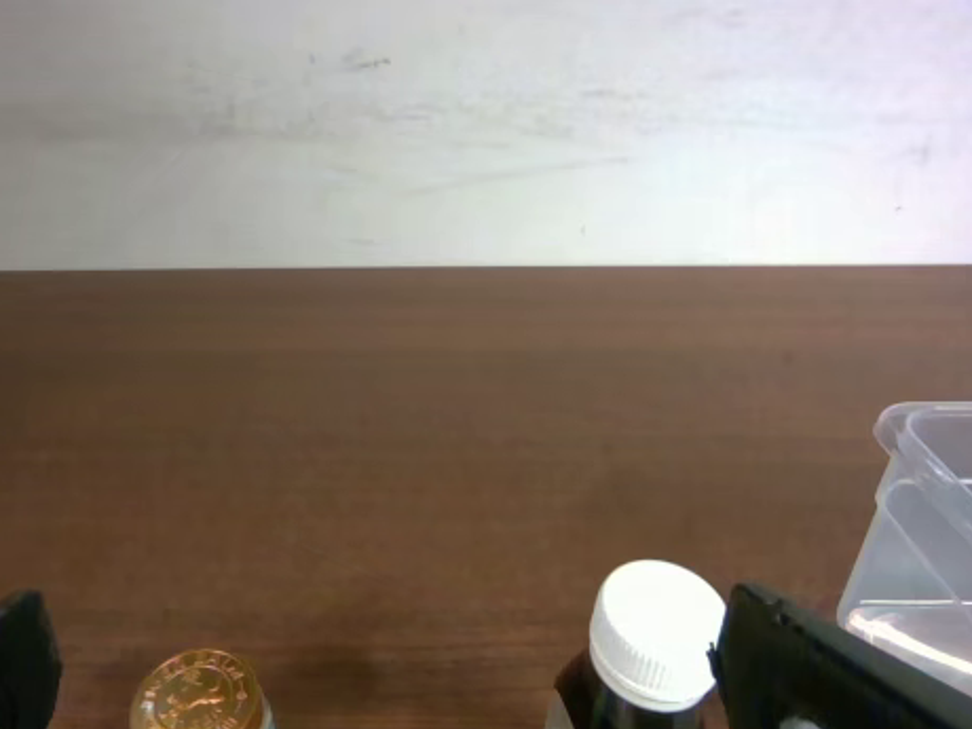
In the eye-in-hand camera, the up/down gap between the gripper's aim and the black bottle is 6.0 centimeters down.
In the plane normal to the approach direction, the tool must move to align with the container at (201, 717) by 5.6 centimeters to the left and 10.5 centimeters down.
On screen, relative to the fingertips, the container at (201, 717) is lower.
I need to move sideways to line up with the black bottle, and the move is 5.6 centimeters to the right.
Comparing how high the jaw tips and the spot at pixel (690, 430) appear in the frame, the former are lower.
